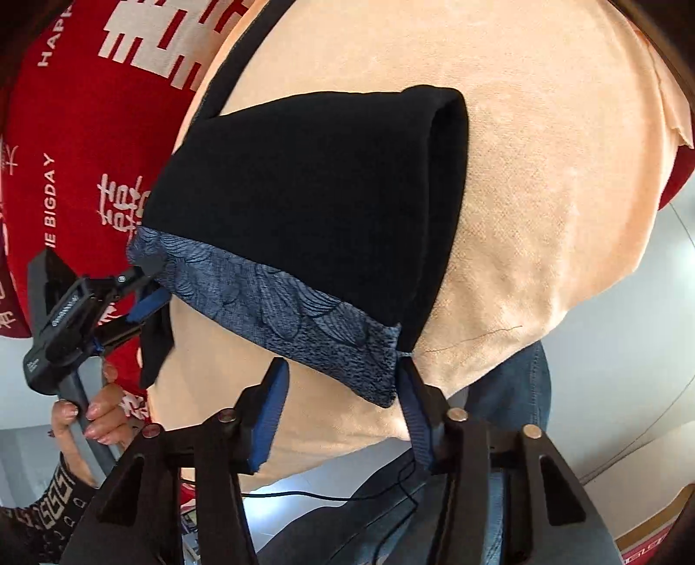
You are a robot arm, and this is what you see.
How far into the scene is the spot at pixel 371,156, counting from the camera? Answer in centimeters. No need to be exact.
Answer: Around 10 cm.
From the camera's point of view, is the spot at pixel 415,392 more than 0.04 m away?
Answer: Yes
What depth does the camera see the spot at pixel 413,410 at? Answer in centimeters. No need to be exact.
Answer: Around 9 cm.
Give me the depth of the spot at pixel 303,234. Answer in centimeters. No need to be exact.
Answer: It's about 12 cm away.
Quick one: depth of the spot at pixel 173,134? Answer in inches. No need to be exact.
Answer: Maybe 13 in.
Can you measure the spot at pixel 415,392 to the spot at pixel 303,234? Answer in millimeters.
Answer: Close to 85 mm.
